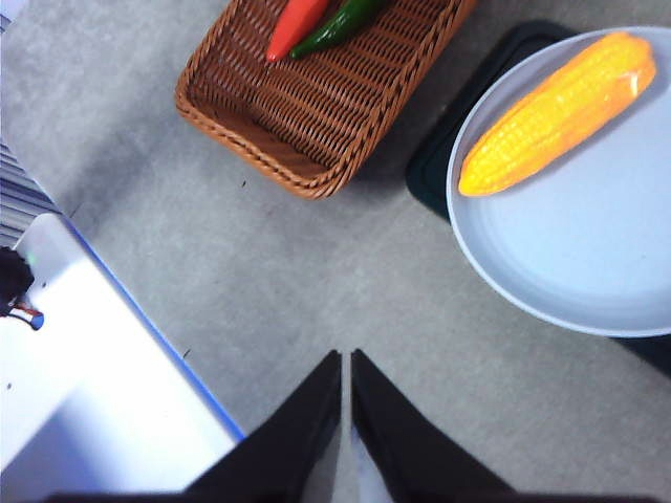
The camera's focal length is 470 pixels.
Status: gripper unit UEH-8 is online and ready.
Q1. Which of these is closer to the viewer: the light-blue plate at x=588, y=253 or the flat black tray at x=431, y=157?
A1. The light-blue plate

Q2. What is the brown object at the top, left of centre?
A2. It is a woven wicker basket.

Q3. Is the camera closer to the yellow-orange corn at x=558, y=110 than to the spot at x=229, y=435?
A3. Yes

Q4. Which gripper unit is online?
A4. Unit UEH-8

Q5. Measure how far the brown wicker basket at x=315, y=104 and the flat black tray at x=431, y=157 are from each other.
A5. 116mm

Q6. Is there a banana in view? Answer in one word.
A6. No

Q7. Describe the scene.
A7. A yellow-orange ear of corn lies on a light blue round dish at the right, with something flat and black beneath it. A brown woven basket at the top holds a red pepper and a green pepper. The surface is speckled grey, with a white, blue-edged object at the lower left and dark gripper fingers at the bottom.

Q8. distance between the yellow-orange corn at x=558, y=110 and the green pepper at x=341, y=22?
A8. 196mm

